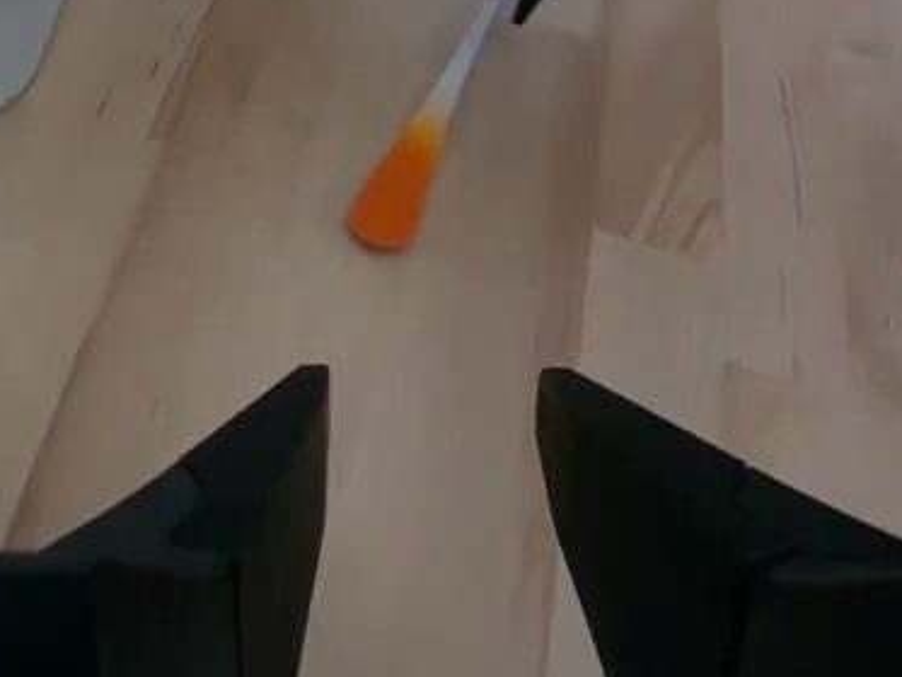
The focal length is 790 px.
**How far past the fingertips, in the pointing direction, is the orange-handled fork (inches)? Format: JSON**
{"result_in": 5.5}

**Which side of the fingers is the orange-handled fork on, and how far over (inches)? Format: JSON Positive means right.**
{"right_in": -0.2}

